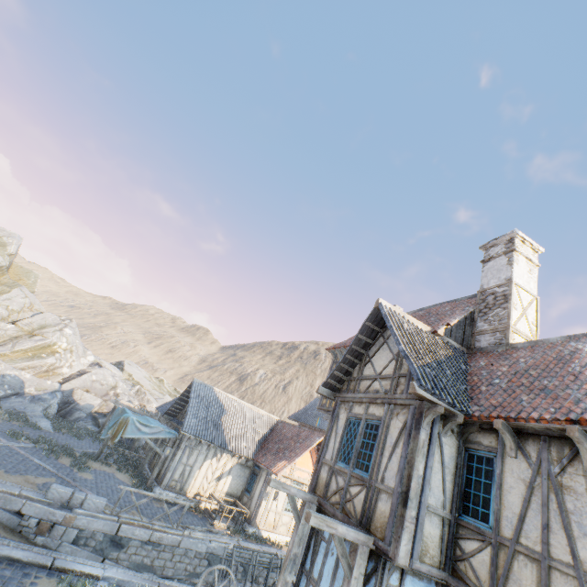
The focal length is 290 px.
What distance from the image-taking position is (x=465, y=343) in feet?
34.9

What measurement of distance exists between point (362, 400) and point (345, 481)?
6.99ft

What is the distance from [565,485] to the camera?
4746mm

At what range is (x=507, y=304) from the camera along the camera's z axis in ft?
32.0

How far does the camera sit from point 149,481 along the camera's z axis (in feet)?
54.7

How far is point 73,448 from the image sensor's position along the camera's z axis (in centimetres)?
1792

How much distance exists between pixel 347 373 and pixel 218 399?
44.1 feet

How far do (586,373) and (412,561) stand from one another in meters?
4.98

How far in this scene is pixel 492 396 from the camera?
6.59 m

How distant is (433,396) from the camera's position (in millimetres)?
6211

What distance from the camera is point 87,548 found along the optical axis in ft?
36.3

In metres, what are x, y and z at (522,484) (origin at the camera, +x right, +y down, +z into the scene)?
(4.10, 3.43, 5.26)

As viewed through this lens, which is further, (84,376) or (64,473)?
(84,376)

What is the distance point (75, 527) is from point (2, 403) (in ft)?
46.7

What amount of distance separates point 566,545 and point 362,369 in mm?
5655

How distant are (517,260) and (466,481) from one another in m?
8.07

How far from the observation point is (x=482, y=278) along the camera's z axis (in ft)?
37.1

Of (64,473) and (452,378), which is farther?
(64,473)

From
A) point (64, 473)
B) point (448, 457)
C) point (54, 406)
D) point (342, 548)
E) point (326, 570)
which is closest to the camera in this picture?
point (342, 548)

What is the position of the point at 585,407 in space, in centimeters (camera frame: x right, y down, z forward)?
(489, 191, 491)

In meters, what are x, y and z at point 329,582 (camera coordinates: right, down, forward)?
(0.83, 6.66, 6.75)

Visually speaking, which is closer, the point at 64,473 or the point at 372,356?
the point at 372,356

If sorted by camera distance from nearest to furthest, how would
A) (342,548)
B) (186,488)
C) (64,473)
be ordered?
(342,548)
(64,473)
(186,488)
